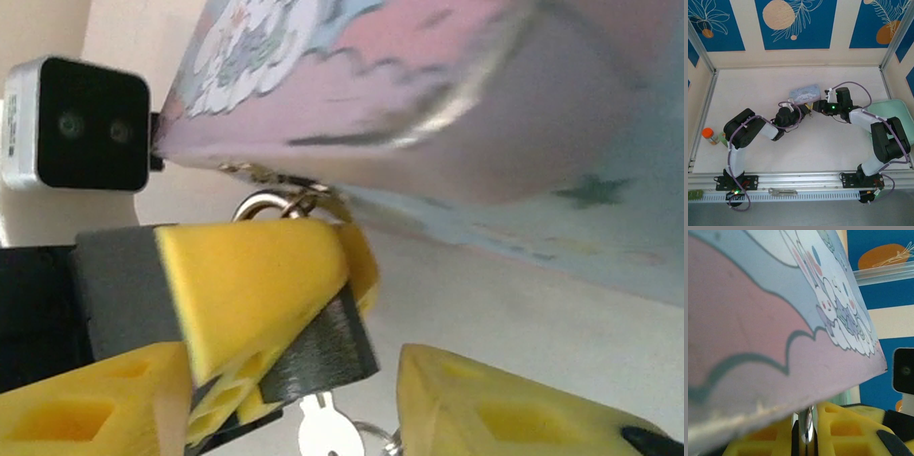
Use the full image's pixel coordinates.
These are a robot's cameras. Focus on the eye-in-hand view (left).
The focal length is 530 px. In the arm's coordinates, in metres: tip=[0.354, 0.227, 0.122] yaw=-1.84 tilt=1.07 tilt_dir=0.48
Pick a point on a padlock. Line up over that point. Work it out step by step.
Padlock: pixel (323, 353)
Going straight down, the gripper lands at: (572, 343)
Gap right in the image ≈ -0.013 m
Gap up in the image ≈ 0.001 m
Image right, in the arm's axes = (cos(yaw), sin(yaw)) = (cos(-1.84), sin(-1.84)) = (-0.266, -0.964)
Image up, in the arm's axes = (-sin(yaw), cos(yaw)) = (0.964, -0.266)
Move = gap right × image right + gap up × image up = -0.013 × (-0.266, -0.964) + 0.001 × (0.964, -0.266) = (0.004, 0.012) m
New position = tip + move = (0.354, 0.227) + (0.004, 0.012) = (0.358, 0.239) m
Length of the move = √(0.004² + 0.012²) = 0.013 m
Lined up before moving (within 0.02 m)? 0.013 < 0.02, so yes
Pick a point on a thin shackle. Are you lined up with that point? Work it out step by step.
Thin shackle: pixel (276, 205)
Going straight down, the gripper lands at: (572, 343)
Gap right in the image ≈ -0.025 m
Gap up in the image ≈ 0.035 m
Image right, in the arm's axes = (cos(yaw), sin(yaw)) = (cos(-1.84), sin(-1.84)) = (-0.266, -0.964)
Image up, in the arm's axes = (-sin(yaw), cos(yaw)) = (0.964, -0.266)
Move = gap right × image right + gap up × image up = -0.025 × (-0.266, -0.964) + 0.035 × (0.964, -0.266) = (0.040, 0.015) m
New position = tip + move = (0.354, 0.227) + (0.040, 0.015) = (0.394, 0.242) m
Length of the move = √(0.040² + 0.015²) = 0.043 m
Lined up (within 0.02 m)? 0.043 ≥ 0.02, so no
